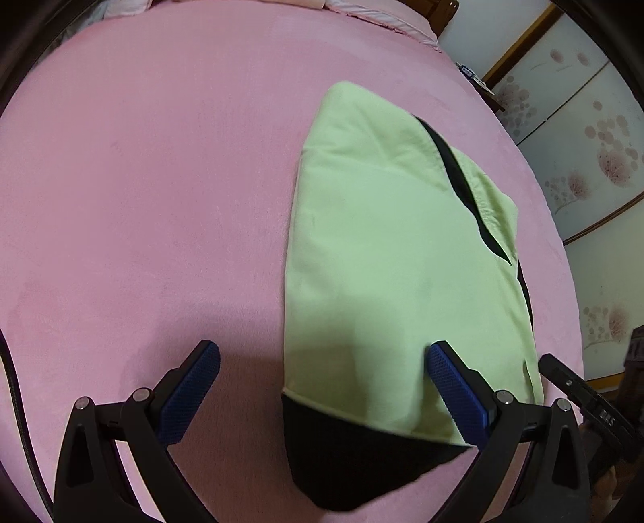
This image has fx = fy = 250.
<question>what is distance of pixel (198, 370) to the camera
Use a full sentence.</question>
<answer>The distance between the lens and pixel (198, 370) is 8.6 cm.</answer>
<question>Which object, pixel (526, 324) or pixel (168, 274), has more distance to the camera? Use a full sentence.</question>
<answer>Checking pixel (526, 324) against pixel (168, 274), the farther from the camera turns out to be pixel (526, 324).</answer>
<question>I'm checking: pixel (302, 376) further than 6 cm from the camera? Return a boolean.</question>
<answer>true</answer>
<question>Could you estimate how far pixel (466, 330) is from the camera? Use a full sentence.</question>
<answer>Along the camera's viewing axis, pixel (466, 330) is 15.2 cm out.</answer>
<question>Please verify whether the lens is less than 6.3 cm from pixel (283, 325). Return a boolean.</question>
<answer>false</answer>
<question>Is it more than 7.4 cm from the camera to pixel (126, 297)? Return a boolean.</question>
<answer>true</answer>
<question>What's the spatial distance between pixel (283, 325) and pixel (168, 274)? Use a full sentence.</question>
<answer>Going straight from pixel (283, 325) to pixel (168, 274) covers 7.2 cm.</answer>
